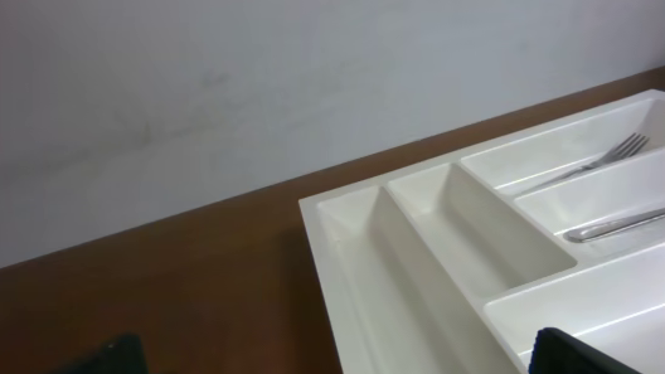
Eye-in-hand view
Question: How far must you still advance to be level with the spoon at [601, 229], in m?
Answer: I'd say 0.249m.

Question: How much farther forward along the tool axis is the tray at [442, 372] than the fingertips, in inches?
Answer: 5.2in or so.

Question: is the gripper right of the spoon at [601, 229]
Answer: no

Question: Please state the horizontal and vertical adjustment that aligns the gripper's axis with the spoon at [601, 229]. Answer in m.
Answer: Go 0.234m right and 0.107m down.

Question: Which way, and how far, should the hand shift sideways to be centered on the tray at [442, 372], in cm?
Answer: From here, 7.0cm right.

